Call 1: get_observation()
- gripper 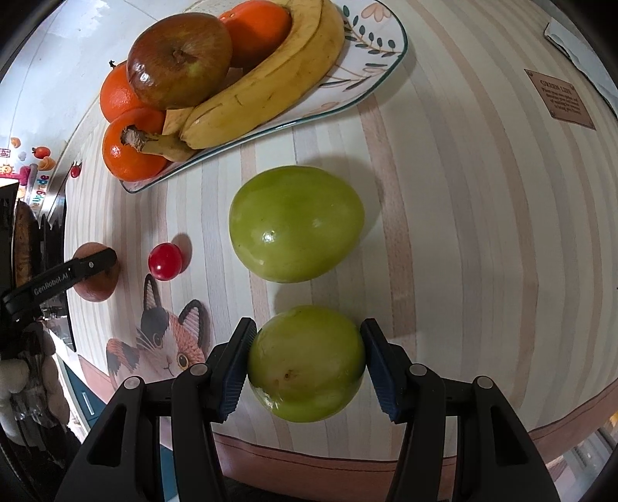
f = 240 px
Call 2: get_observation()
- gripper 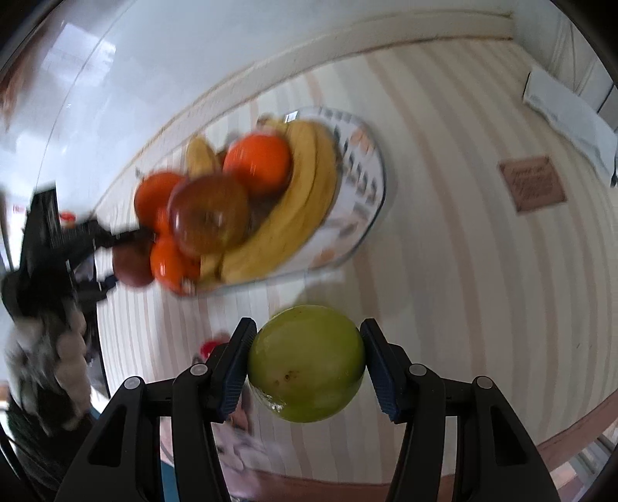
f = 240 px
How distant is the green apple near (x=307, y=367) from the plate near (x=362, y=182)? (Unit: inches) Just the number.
5.9

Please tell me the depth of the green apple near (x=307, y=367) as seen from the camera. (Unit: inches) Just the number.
3.1

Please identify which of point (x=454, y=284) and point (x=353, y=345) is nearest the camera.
point (x=353, y=345)

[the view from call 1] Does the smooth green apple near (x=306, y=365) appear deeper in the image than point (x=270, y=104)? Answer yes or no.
no

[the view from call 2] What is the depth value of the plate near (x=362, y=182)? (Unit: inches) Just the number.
7.1

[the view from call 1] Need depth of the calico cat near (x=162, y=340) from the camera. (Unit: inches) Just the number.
7.2

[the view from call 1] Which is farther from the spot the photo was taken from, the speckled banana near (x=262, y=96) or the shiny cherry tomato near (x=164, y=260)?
shiny cherry tomato

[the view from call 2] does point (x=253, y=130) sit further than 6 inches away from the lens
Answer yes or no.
yes

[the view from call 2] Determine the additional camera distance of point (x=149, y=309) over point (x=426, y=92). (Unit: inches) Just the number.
4.8

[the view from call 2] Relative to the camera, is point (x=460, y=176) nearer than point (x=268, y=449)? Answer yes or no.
yes

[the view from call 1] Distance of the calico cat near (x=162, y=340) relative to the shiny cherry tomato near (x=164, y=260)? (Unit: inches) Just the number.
3.4

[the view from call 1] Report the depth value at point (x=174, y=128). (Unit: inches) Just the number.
4.6

